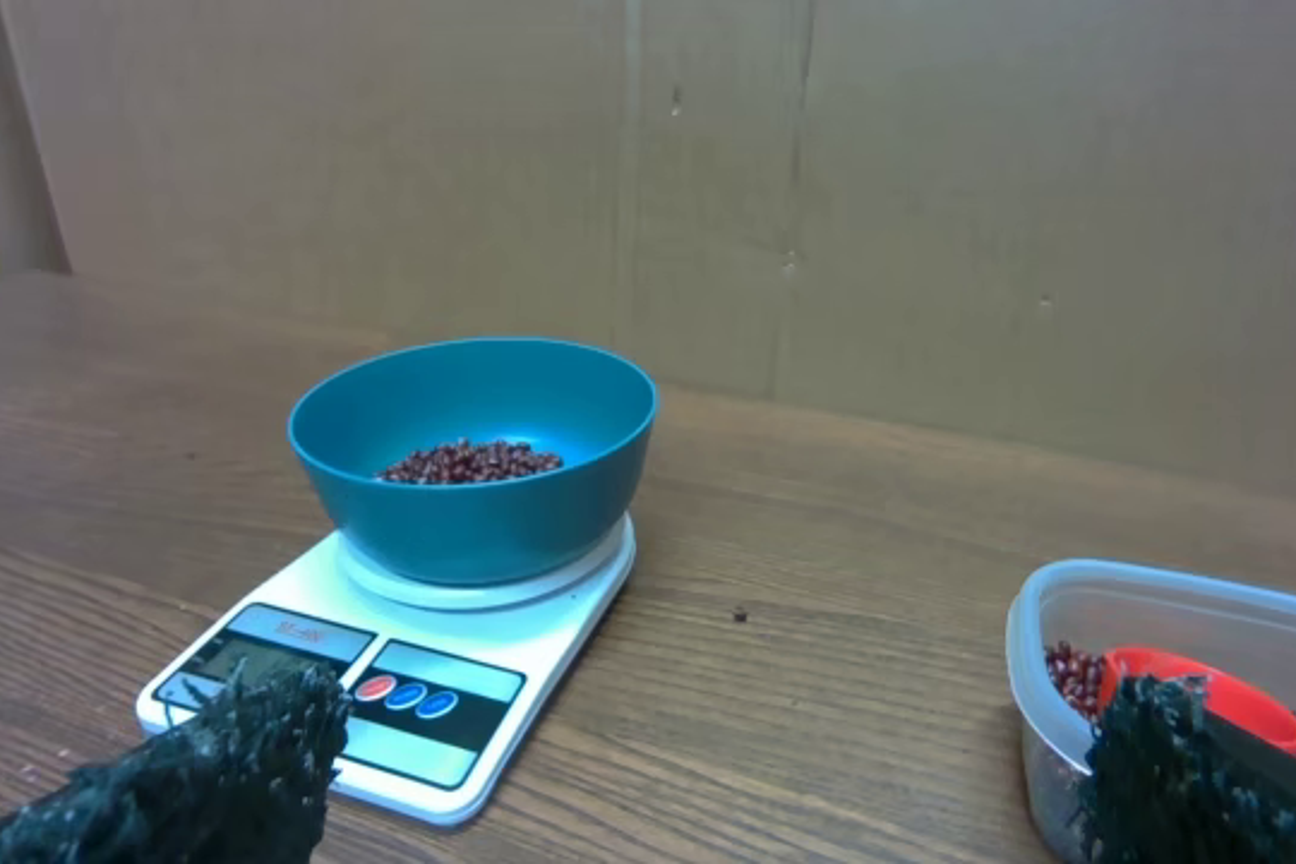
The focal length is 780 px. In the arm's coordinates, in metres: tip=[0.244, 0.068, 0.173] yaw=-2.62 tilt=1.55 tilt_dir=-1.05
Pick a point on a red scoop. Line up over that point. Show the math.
Red scoop: at (1246, 704)
Going straight down, the gripper lands: below the image
Gap right in the image ~ 0.204 m
Gap up in the image ~ 0.146 m
Image right, in the arm's axes = (cos(yaw), sin(yaw)) = (cos(-2.62), sin(-2.62)) = (-0.867, -0.498)
Image up, in the arm's axes = (-sin(yaw), cos(yaw)) = (0.498, -0.867)
Move = gap right * image right + gap up * image up = 0.204 * (-0.867, -0.498) + 0.146 * (0.498, -0.867) = (-0.104, -0.228) m
Target = tip + move = (0.244, 0.068) + (-0.104, -0.228) = (0.140, -0.160) m
Length of the move = sqrt((-0.104)**2 + (-0.228)**2) = 0.251 m
Lined up to begin with (within 0.02 m)? 0.251 >= 0.02, so no
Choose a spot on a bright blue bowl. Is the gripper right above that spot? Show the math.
Bright blue bowl: at (553, 394)
Going straight down, the gripper lands: below the image
Gap right in the image ~ -0.093 m
Gap up in the image ~ 0.340 m
Image right, in the arm's axes = (cos(yaw), sin(yaw)) = (cos(-2.62), sin(-2.62)) = (-0.867, -0.498)
Image up, in the arm's axes = (-sin(yaw), cos(yaw)) = (0.498, -0.867)
Move = gap right * image right + gap up * image up = -0.093 * (-0.867, -0.498) + 0.340 * (0.498, -0.867) = (0.250, -0.248) m
Target = tip + move = (0.244, 0.068) + (0.250, -0.248) = (0.494, -0.180) m
Length of the move = sqrt(0.250**2 + (-0.248)**2) = 0.352 m
Lined up (within 0.02 m)? 0.352 >= 0.02, so no
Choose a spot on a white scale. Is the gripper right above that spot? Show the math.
White scale: at (452, 658)
Going straight down, the gripper lands: below the image
Gap right in the image ~ -0.106 m
Gap up in the image ~ 0.182 m
Image right, in the arm's axes = (cos(yaw), sin(yaw)) = (cos(-2.62), sin(-2.62)) = (-0.867, -0.498)
Image up, in the arm's axes = (-sin(yaw), cos(yaw)) = (0.498, -0.867)
Move = gap right * image right + gap up * image up = -0.106 * (-0.867, -0.498) + 0.182 * (0.498, -0.867) = (0.183, -0.105) m
Target = tip + move = (0.244, 0.068) + (0.183, -0.105) = (0.427, -0.037) m
Length of the move = sqrt(0.183**2 + (-0.105)**2) = 0.211 m
Lined up (within 0.02 m)? 0.211 >= 0.02, so no
